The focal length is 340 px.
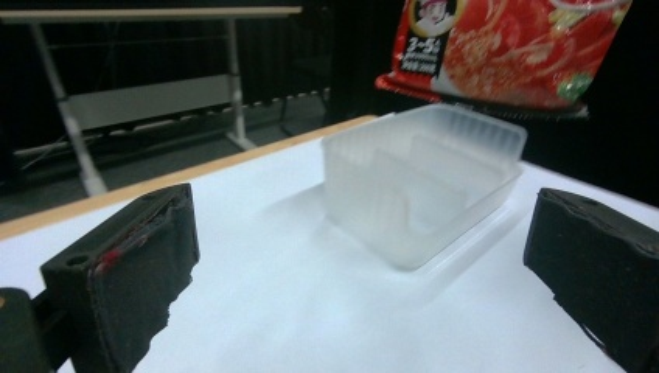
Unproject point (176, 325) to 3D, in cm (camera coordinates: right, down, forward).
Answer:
(-11.9, 10.8, 26.1)

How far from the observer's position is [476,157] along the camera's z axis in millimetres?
444

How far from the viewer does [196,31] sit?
6.077ft

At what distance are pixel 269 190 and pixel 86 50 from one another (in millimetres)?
1628

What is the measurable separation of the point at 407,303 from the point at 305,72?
5.834 feet

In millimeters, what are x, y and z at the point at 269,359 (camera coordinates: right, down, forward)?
(-43, 125, 243)

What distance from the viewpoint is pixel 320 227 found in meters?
0.372

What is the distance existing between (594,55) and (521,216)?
229 mm

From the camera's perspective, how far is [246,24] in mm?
2241

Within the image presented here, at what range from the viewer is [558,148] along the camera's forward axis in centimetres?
62.8

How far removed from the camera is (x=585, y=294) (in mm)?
74

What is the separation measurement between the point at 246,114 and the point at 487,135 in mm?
2199

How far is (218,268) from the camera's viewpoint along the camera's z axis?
0.315 metres

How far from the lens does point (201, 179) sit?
444 mm

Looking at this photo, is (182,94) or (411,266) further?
(182,94)

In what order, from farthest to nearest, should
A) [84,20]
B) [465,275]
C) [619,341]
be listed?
1. [84,20]
2. [465,275]
3. [619,341]

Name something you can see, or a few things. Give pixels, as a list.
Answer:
- packet (505, 53)

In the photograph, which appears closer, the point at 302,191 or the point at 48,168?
the point at 302,191
